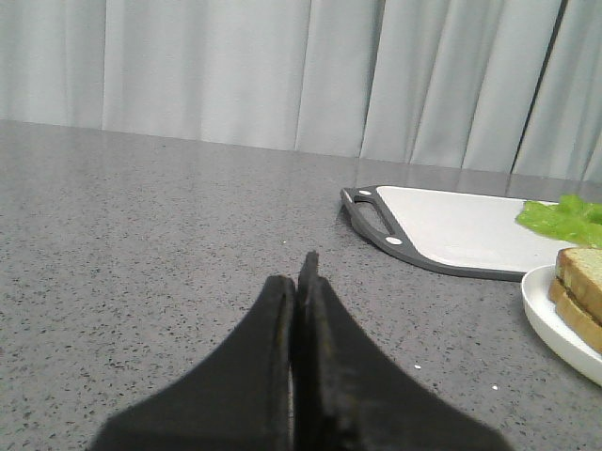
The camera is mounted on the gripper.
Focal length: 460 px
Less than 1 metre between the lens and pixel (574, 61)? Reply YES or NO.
YES.
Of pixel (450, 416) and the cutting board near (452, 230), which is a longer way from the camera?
The cutting board near (452, 230).
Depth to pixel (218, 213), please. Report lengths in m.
0.469 metres.
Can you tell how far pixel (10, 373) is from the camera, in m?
0.229 metres.
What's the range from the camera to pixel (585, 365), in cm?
27.7 centimetres.
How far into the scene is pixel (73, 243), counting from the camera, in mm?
368 millimetres.
